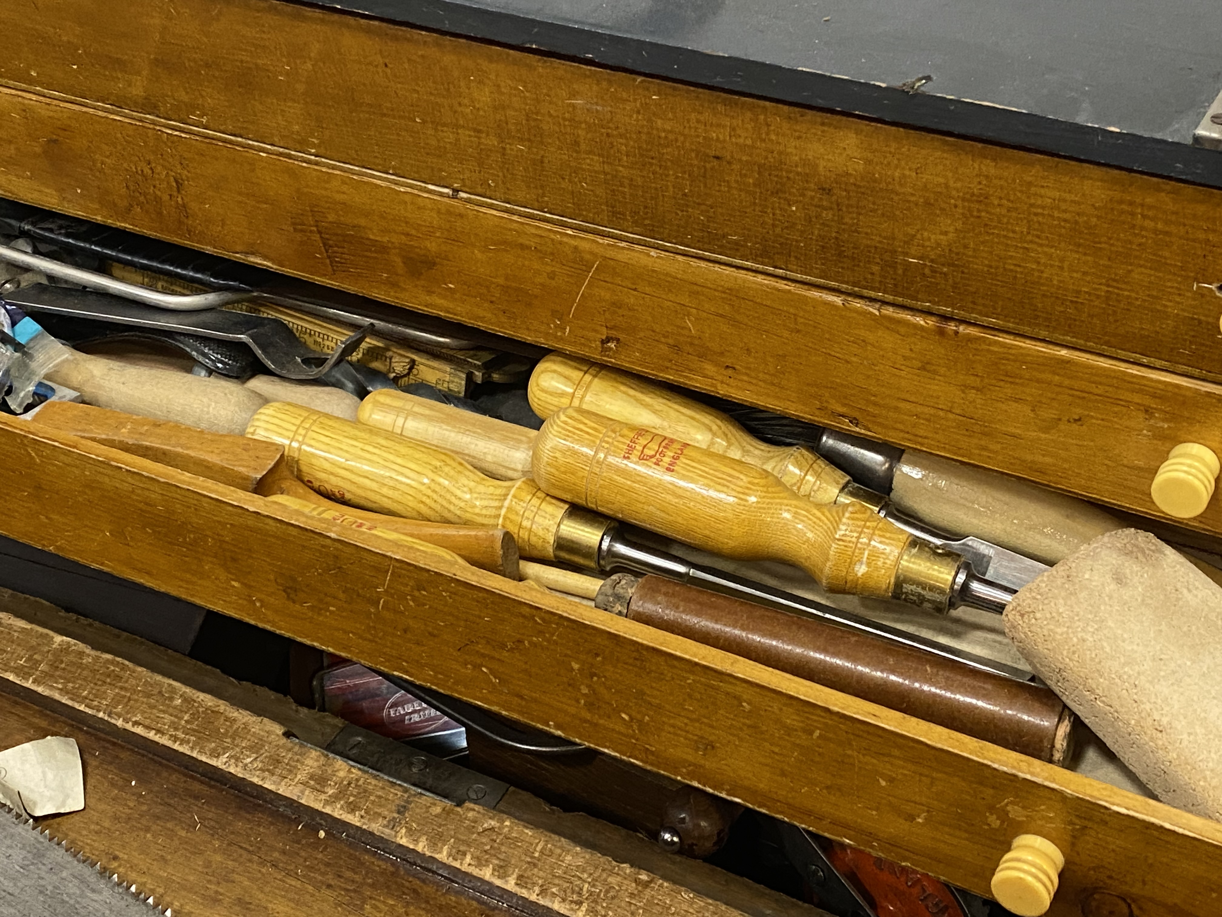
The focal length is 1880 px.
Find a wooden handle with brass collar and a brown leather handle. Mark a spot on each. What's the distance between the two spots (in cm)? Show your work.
Wooden handle with brass collar: at (732, 510), depth ≈ 59.2 cm
Brown leather handle: at (856, 665), depth ≈ 57.0 cm
Gap across the image ≈ 5.9 cm
Depth gap = 59.2 - 57.0 = 2.2 cm
Distance = √(gap across the image² + depth gap²) = √(5.9² + 2.2²) = 6.3 cm
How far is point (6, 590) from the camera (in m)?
0.771
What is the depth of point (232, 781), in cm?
69.0
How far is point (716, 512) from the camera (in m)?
0.594
